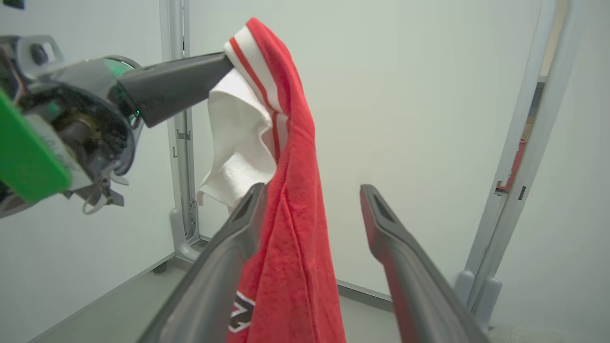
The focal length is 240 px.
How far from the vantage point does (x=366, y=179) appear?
2.221ft

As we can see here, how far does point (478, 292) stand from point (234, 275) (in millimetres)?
808

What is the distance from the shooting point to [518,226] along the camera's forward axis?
56.9cm

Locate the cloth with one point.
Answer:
[290, 142]

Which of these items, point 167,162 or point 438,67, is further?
point 167,162

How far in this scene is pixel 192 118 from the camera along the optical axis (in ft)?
2.760

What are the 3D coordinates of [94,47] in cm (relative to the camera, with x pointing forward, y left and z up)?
(51.3, 48.3, 28.4)

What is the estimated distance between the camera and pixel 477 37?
1.688 feet

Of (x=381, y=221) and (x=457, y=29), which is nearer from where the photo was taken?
(x=381, y=221)

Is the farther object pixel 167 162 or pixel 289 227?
pixel 167 162

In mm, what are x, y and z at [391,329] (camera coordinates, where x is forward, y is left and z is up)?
(697, -266, -485)

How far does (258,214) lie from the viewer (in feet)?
0.316

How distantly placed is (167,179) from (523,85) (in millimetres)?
1004

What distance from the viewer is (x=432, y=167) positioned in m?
0.612

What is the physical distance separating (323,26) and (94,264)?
878 mm

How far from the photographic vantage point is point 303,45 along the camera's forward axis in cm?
65.1

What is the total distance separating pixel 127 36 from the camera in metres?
0.575

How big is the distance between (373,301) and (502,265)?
404 mm
